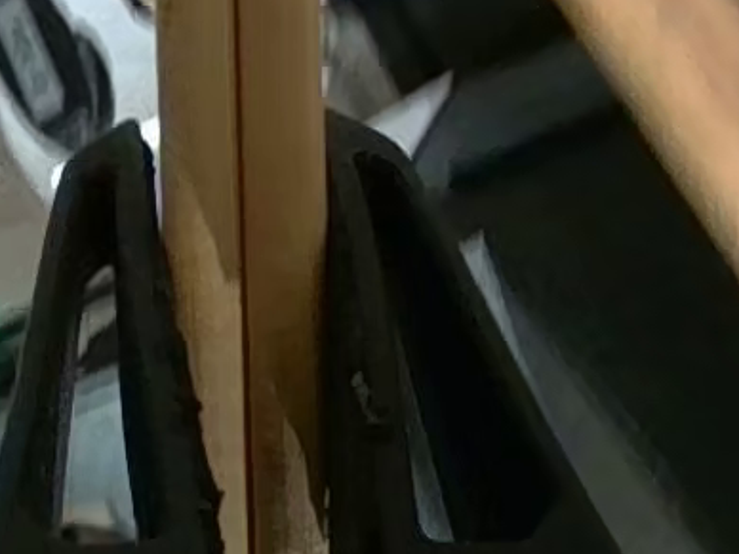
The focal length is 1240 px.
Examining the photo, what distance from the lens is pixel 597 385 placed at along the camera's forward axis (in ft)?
0.98

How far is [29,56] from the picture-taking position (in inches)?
15.08

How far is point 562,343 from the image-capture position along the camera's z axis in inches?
12.19

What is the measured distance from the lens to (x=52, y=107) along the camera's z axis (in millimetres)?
385

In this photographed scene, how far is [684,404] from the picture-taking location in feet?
0.95

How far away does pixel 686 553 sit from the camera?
27.0 cm

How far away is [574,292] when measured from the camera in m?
0.32

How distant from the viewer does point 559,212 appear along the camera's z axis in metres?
0.34

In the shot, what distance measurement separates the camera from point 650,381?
0.30 m
